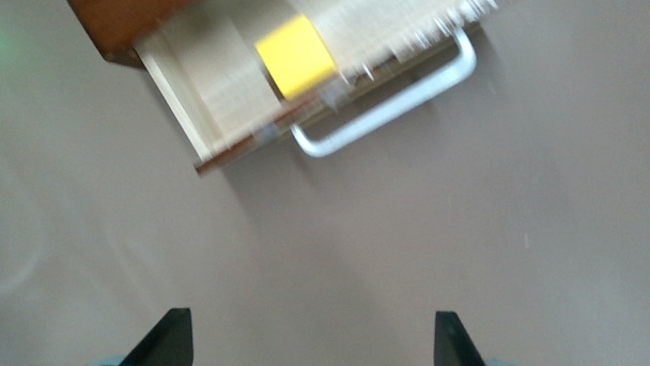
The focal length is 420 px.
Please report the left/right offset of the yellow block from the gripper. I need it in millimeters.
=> Left by 28 mm.
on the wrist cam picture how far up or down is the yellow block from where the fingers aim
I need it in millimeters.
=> Up by 132 mm.
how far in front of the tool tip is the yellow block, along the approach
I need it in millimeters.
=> 192 mm.
